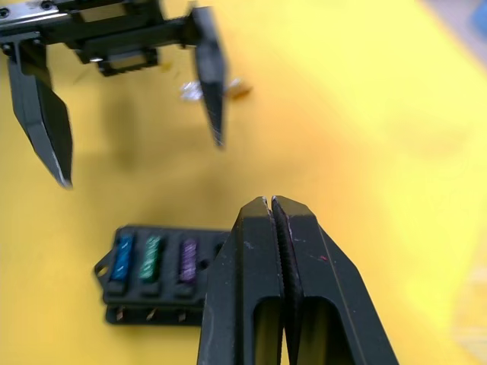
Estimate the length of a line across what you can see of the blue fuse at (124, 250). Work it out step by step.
Actual size ≈ 2.3 cm
Edge pixels: (118, 280), (128, 234)
Size in the image = √((128 - 118)² + (280 - 234)²) = 47 px
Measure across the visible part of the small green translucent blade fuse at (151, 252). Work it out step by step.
Actual size ≈ 2.2 cm
Edge pixels: (146, 281), (154, 236)
Size in the image = √((154 - 146)² + (281 - 236)²) = 46 px
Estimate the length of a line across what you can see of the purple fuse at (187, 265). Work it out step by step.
Actual size ≈ 2.2 cm
Edge pixels: (187, 283), (188, 239)
Size in the image = √((188 - 187)² + (283 - 239)²) = 44 px
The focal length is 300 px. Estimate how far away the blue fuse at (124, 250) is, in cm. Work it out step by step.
Distance = focal length · actual size / size in the image = 300 · 2.3 / 47 = 14.7 cm
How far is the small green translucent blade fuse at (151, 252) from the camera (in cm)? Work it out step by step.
Distance = focal length · actual size / size in the image = 300 · 2.2 / 46 = 14.3 cm
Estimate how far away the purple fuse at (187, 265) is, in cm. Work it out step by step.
Distance = focal length · actual size / size in the image = 300 · 2.2 / 44 = 15.0 cm
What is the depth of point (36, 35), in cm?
14.6
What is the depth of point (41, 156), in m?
0.13
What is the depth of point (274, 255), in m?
0.07
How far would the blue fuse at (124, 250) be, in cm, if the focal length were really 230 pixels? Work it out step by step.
Distance = focal length · actual size / size in the image = 230 · 2.3 / 47 = 11.3 cm
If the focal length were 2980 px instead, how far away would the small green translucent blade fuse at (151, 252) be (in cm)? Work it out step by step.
Distance = focal length · actual size / size in the image = 2980 · 2.2 / 46 = 142.5 cm
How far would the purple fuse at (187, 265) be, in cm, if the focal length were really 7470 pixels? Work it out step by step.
Distance = focal length · actual size / size in the image = 7470 · 2.2 / 44 = 373.5 cm
